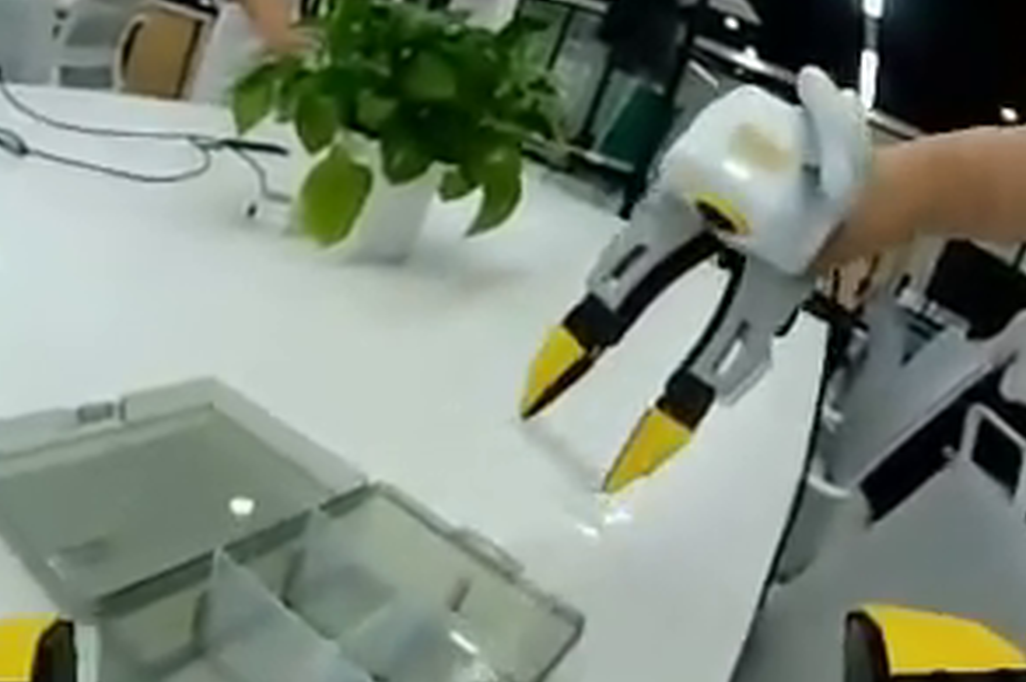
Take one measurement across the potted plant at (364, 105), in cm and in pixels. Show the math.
Physical span ≈ 28.7 cm
Edge pixels: (278, 60), (520, 187)
Apparent span = √((520 − 278)² + (187 − 60)²) = 273 px
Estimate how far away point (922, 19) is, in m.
4.229
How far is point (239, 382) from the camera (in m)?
0.454
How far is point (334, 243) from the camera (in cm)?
73.3
